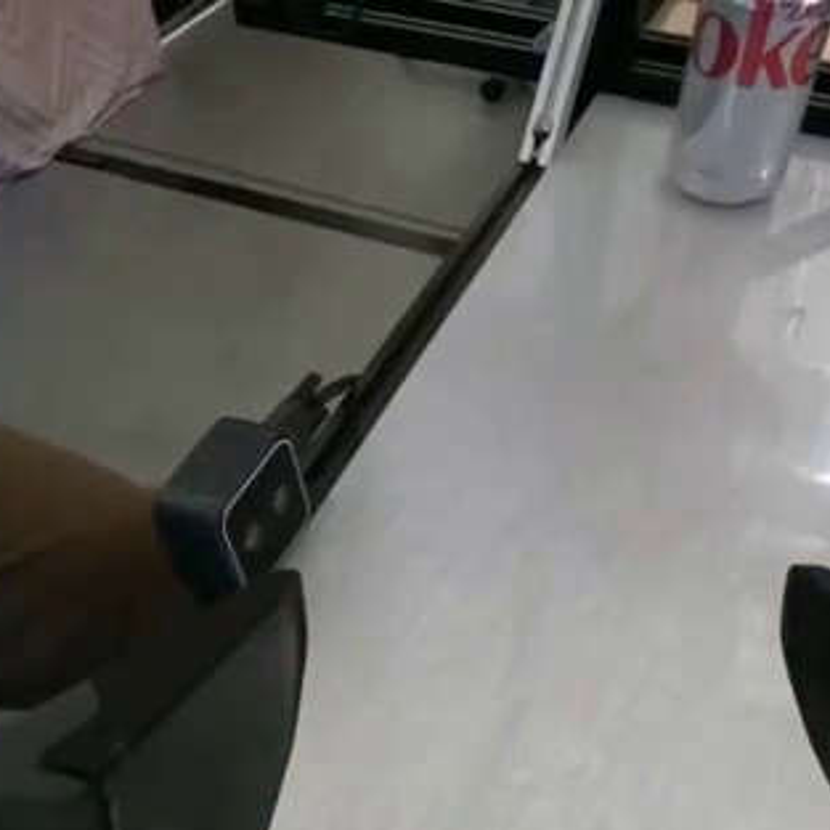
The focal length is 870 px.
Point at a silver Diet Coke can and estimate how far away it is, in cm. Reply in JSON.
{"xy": [714, 144], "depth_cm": 45.5}
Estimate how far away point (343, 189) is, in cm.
199.2
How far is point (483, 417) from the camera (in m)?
0.36
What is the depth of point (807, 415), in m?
0.37
